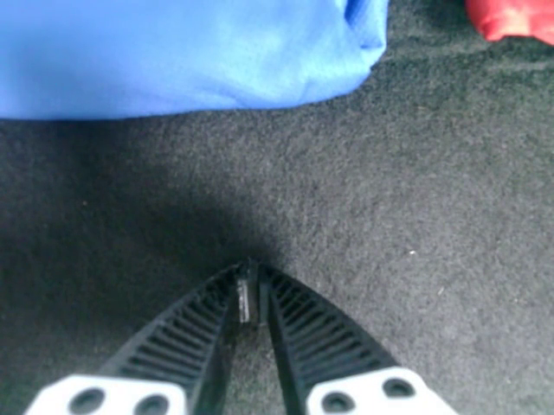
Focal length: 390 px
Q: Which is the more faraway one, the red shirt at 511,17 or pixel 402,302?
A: Pixel 402,302.
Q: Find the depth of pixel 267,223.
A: 12.4 centimeters.
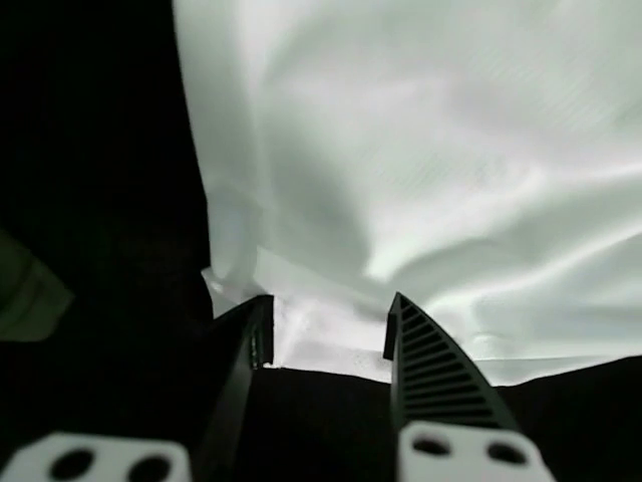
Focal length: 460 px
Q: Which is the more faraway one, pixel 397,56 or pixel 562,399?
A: Pixel 562,399.
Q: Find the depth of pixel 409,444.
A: 7.6 centimeters.
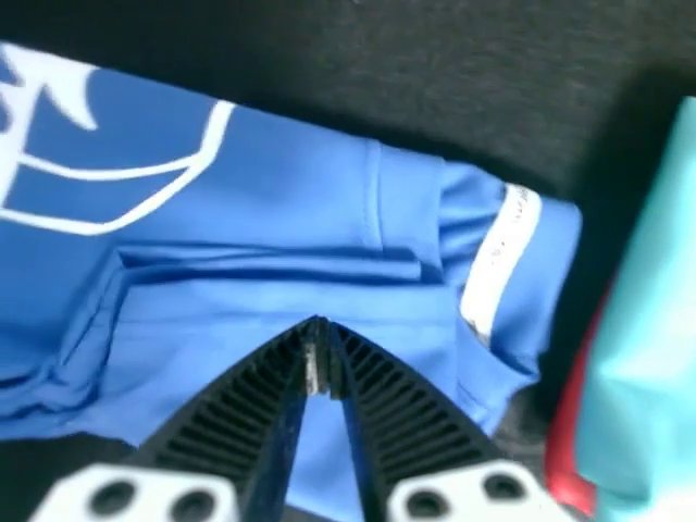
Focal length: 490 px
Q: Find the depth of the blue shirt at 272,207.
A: 16.1 centimeters.
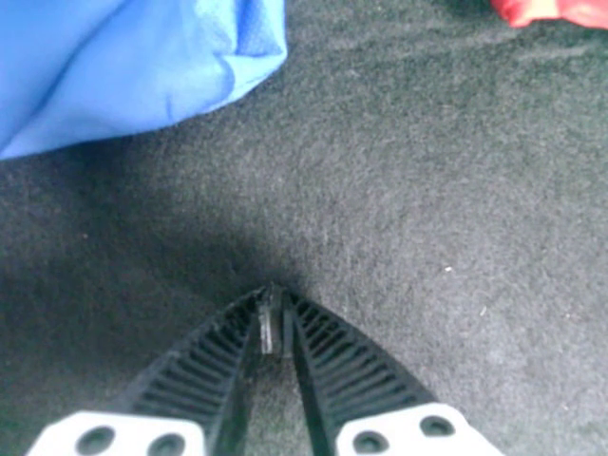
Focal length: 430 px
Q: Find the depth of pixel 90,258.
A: 12.6 centimeters.
